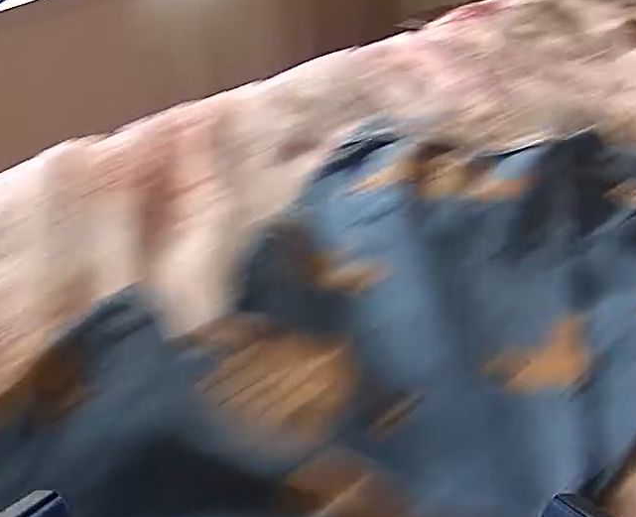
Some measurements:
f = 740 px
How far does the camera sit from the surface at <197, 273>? 34.9 cm.
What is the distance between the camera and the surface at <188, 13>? 165.3 cm.
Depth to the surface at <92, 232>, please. 38.3 cm.
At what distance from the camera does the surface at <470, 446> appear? 24.5 cm.
